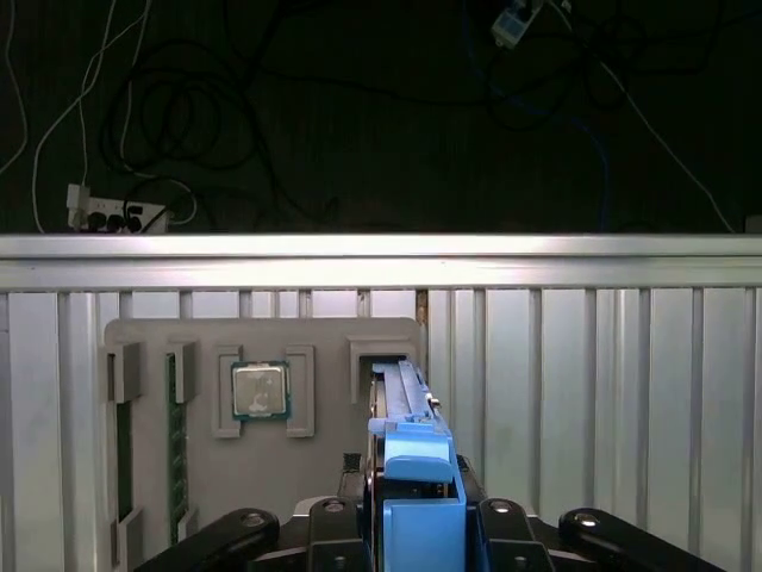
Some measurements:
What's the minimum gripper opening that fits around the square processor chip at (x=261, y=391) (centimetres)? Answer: Best guess: 3.6 cm.
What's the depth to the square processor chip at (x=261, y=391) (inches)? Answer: Roughly 11.7 in.
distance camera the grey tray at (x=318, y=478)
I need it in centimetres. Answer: 31.2 cm.
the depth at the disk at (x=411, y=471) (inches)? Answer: About 4.9 in.
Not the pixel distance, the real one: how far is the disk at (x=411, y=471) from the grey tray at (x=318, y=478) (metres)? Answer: The distance is about 0.208 m.
